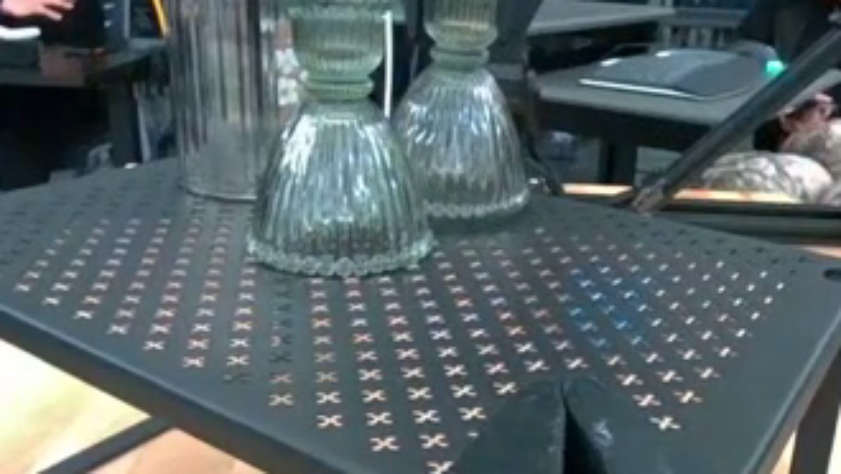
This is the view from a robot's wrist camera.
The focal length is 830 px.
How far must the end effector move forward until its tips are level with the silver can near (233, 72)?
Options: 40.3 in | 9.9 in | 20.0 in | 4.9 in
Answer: 9.9 in
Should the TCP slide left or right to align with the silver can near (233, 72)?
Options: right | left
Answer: left
